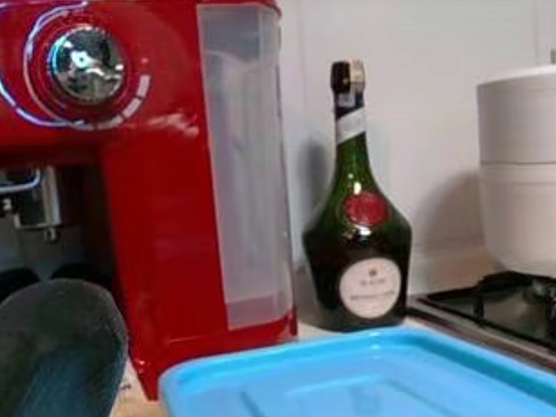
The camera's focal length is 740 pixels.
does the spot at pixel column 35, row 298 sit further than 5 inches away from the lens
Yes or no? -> no
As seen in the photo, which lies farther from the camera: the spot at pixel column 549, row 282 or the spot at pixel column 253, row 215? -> The farther one is the spot at pixel column 549, row 282.
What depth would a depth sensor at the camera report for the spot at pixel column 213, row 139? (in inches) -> That's 19.7 inches.
